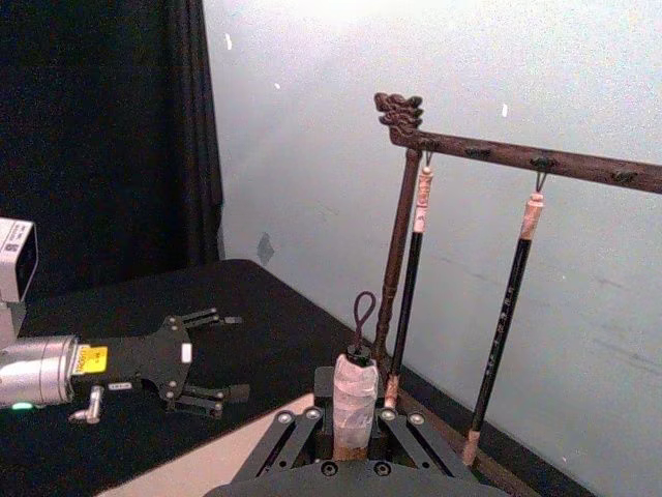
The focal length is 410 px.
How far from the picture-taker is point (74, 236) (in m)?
0.832

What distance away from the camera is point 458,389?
53.4 cm

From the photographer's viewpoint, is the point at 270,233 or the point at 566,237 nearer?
the point at 566,237

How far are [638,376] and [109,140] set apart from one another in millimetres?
921

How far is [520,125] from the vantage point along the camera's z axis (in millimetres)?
401

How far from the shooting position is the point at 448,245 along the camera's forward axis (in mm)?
501

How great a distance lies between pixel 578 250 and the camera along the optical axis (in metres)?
0.384

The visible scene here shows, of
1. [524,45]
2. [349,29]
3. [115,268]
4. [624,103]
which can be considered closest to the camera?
[624,103]

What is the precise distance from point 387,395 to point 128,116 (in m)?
0.771

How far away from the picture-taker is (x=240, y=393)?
36.8cm

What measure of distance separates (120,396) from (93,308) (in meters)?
0.261

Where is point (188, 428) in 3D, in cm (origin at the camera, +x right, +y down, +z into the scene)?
(-16.0, 20.5, 46.2)

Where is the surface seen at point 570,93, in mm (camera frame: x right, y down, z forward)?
(216, -139, 361)

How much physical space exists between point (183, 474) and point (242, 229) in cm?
58.2

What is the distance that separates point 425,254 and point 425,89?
20.2 centimetres

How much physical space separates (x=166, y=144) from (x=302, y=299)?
47.0 centimetres

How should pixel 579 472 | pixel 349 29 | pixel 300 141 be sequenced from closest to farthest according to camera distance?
1. pixel 579 472
2. pixel 349 29
3. pixel 300 141

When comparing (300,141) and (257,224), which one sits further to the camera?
(257,224)

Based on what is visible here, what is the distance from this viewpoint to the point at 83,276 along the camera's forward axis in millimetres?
864

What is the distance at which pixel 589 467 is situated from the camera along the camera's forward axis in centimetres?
41.7

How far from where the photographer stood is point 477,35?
0.416m

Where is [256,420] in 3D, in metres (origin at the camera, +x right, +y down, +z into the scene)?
(-0.086, 0.203, 0.480)

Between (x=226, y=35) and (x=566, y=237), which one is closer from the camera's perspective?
(x=566, y=237)
